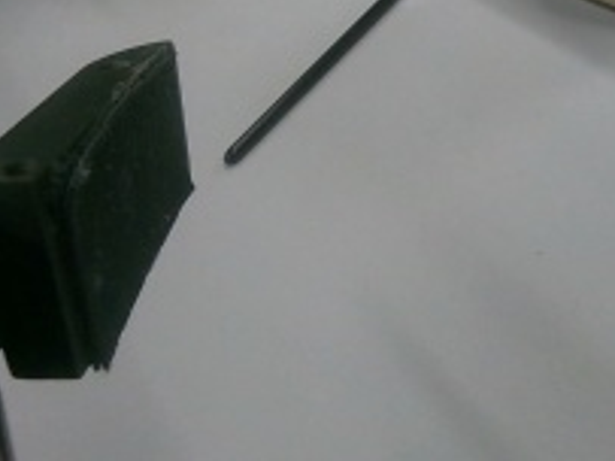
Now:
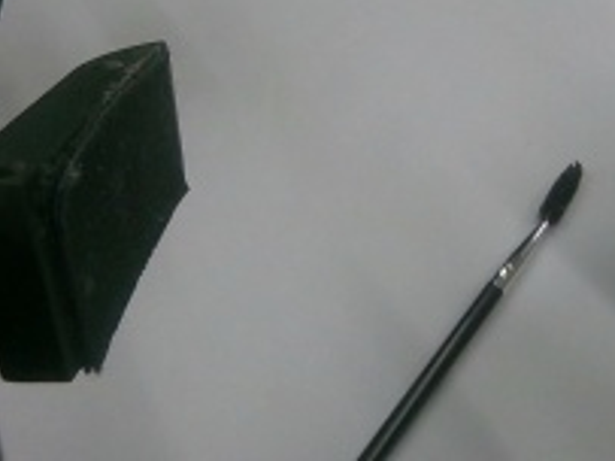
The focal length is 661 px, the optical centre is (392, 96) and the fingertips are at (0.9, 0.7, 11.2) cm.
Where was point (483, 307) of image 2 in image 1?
[385, 4]
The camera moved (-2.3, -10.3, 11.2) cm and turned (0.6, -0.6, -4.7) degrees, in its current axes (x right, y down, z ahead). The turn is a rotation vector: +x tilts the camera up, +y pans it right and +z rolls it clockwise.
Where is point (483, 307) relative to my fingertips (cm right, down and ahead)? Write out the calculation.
Match in image 1: (385, 4)
Lens distortion: small
Without the rotation = (385, 4) rotated by (-0.6, 0.6, 4.7) degrees = (399, 11)
Shift in y = 11 - 307 = -296 px
Pixels from centre = 11 - 96 = -85 px
Depth = (focal length * move down - pixels from centre * move ahead) / shift = (661 * (-10.3) - (-85) * 11.2) / (-296) = (-6808.3 - (-952)) / (-296) = -5856.3 / (-296) = 19.8 cm
Right of the camera = (x - centre x) * depth / focal length = (483 - 392) * 19.8 / 661 = 2.7 cm
Down from the camera = (y - centre y) * depth / focal length = (307 - 96) * 19.8 / 661 = 6.3 cm
Offset = (right, down, depth) - fingertips = (2.7, 6.3, 19.8) - (0.9, 0.7, 11.2) = (1.8, 5.6, 8.6) cm
Between the fingers? no
